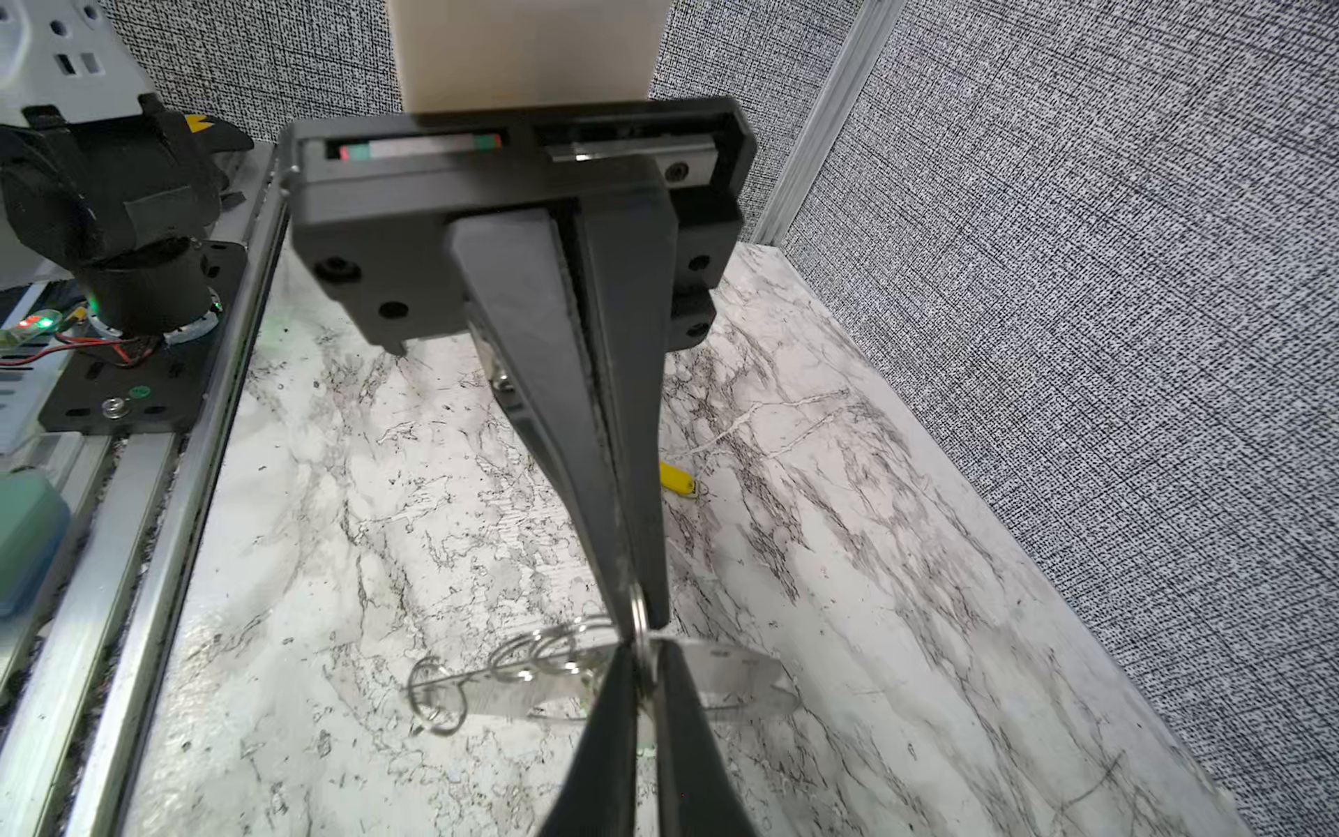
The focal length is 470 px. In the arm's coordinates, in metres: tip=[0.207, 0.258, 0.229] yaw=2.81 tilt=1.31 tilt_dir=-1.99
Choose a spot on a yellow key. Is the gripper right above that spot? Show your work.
Yellow key: at (677, 478)
Going straight down, the gripper lands at: (503, 835)
Offset right in the picture ≈ 0.098 m
Offset up in the picture ≈ 0.224 m
Picture right, in the arm's axes = (cos(yaw), sin(yaw)) = (cos(2.81), sin(2.81)) = (-0.946, 0.326)
Picture up, in the arm's axes = (-sin(yaw), cos(yaw)) = (-0.326, -0.946)
Move = offset right · picture right + offset up · picture up = 0.098 · (-0.946, 0.326) + 0.224 · (-0.326, -0.946) = (-0.166, -0.180) m
Goal = tip + move = (0.207, 0.258) + (-0.166, -0.180) = (0.041, 0.078) m
Distance to move = √((-0.166)² + (-0.180)²) = 0.245 m
Lined up (within 0.02 m)? 0.245 ≥ 0.02, so no
